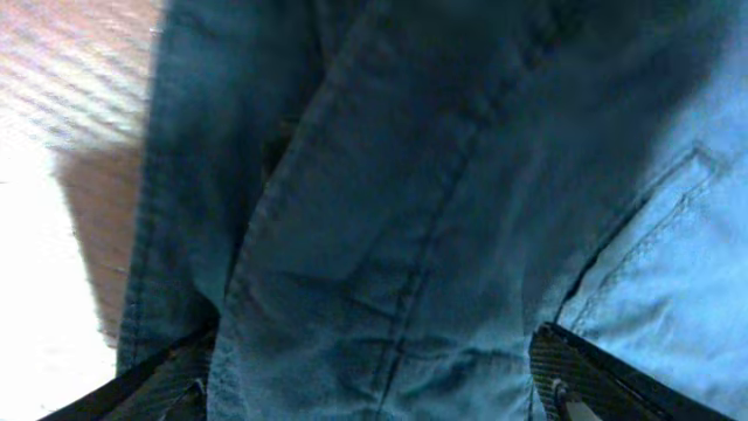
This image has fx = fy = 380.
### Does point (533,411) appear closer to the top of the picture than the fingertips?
no

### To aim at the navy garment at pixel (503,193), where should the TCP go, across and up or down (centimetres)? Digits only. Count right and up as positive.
[3.6, 3.0]

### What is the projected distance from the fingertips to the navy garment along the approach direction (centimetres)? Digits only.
2.7

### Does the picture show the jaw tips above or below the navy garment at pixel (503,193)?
below

